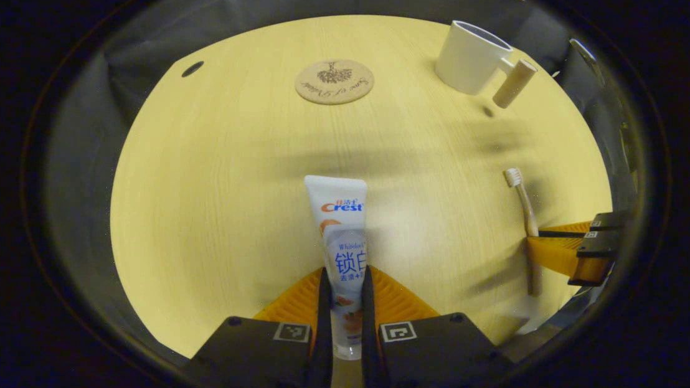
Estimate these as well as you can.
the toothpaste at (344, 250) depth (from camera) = 11.3 cm
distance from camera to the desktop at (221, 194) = 18.1 cm
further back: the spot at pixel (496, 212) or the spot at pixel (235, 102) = The spot at pixel (235, 102)
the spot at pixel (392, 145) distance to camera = 19.3 cm
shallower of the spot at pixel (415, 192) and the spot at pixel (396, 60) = The spot at pixel (415, 192)
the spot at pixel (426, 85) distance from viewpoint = 21.9 cm
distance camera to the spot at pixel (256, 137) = 19.7 cm
